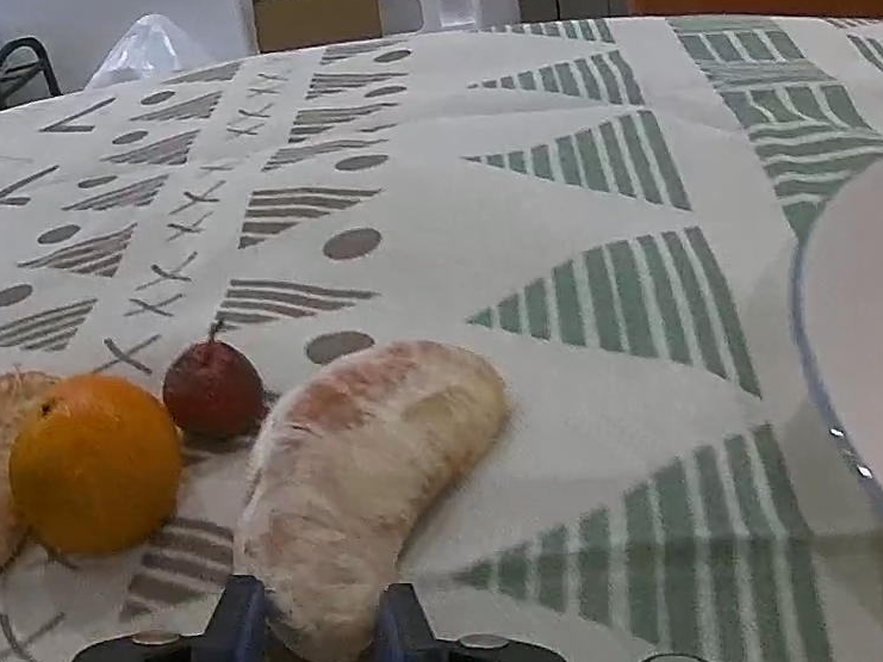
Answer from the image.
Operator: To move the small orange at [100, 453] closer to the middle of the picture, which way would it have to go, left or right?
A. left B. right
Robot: B
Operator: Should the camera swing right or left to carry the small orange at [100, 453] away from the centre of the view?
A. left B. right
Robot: B
